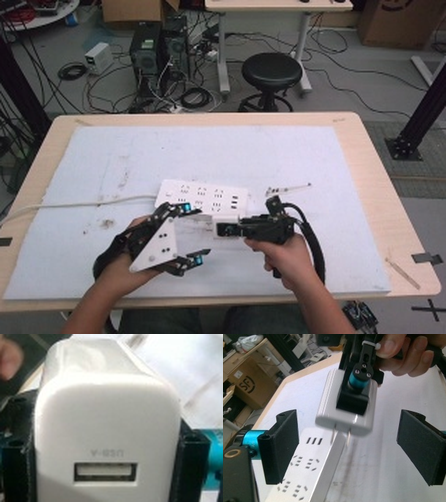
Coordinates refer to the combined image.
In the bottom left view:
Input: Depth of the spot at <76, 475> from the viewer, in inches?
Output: The distance between the lens and the spot at <76, 475> is 3 inches.
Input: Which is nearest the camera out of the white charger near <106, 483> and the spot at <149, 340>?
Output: The nearer to the camera, of the white charger near <106, 483> and the spot at <149, 340>, is the white charger near <106, 483>.
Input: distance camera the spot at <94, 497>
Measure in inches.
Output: The camera sees the spot at <94, 497> at a depth of 3 inches.
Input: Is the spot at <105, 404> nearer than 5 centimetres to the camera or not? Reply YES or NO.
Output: NO
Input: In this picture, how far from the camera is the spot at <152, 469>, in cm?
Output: From where the picture was taken, the spot at <152, 469> is about 8 centimetres away.
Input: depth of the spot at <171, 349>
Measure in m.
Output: From the lens, the spot at <171, 349> is about 0.33 metres away.
